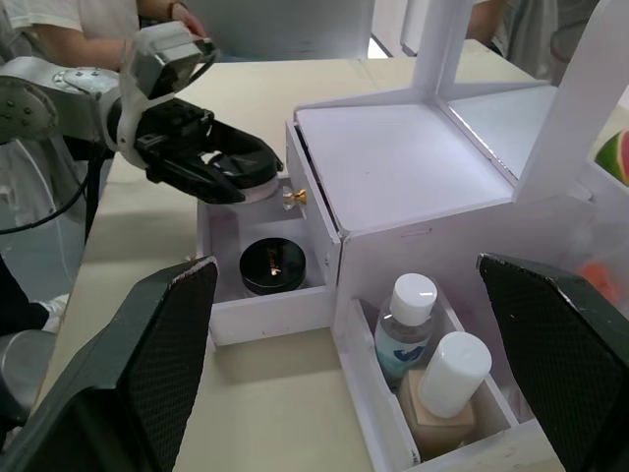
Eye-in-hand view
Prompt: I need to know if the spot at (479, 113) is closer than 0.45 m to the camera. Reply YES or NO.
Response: YES

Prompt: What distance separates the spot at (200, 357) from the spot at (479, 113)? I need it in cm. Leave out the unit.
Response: 33.1

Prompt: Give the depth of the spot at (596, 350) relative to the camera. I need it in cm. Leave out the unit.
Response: 6.3

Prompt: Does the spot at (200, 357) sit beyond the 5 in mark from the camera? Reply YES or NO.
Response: NO

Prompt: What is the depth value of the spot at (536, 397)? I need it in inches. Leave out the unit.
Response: 3.1

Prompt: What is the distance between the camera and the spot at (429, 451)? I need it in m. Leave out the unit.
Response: 0.206

